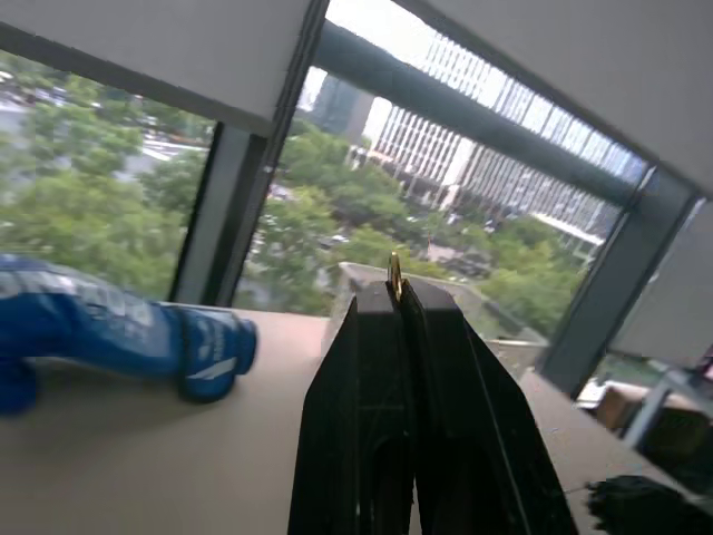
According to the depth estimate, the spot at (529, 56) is 824 mm from the camera.
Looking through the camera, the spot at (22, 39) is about 532 mm away.
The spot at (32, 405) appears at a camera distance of 323 mm.
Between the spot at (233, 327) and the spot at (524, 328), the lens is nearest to the spot at (233, 327).
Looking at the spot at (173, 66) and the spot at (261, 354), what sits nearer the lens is the spot at (261, 354).
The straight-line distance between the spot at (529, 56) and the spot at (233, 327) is 763 mm.
